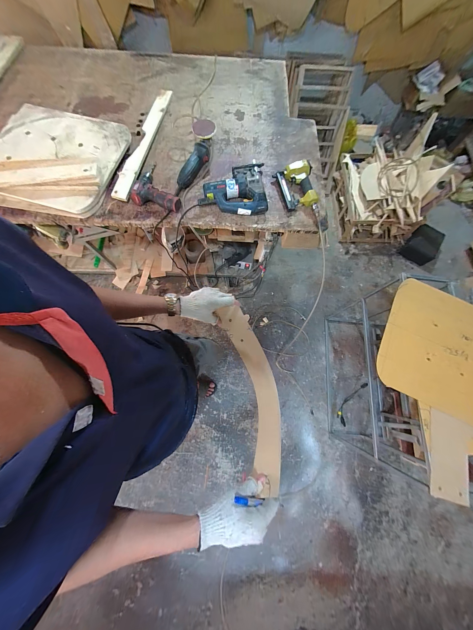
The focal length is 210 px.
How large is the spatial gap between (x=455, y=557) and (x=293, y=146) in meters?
2.280

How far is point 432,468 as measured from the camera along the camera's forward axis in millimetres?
669

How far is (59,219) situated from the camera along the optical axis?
805mm

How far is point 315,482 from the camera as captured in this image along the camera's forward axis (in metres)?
1.187

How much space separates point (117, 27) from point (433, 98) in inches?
85.82

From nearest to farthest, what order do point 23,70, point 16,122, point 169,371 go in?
point 169,371 → point 16,122 → point 23,70

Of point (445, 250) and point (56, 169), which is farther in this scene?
point (445, 250)

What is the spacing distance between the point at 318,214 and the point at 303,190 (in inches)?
5.04

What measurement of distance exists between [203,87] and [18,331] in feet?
4.447

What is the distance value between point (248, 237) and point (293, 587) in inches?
69.71

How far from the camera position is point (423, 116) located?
4.539 feet

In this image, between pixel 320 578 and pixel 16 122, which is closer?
pixel 16 122

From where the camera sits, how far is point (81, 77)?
1.011 metres

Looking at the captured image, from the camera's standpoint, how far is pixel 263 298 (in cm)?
151.8

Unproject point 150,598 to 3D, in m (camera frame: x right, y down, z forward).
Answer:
(-0.413, 1.371, 1.004)

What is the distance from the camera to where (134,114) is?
0.987 metres

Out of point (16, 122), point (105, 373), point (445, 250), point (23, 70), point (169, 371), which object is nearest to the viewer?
point (105, 373)

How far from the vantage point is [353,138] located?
1450 mm

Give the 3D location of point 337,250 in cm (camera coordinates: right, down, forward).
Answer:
(76.7, -49.1, 157.1)

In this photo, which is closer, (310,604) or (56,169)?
(56,169)

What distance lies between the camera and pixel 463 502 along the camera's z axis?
63.3 centimetres

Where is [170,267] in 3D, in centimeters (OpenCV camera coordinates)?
(-43.3, -31.1, 135.9)

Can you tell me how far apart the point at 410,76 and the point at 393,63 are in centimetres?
15.6
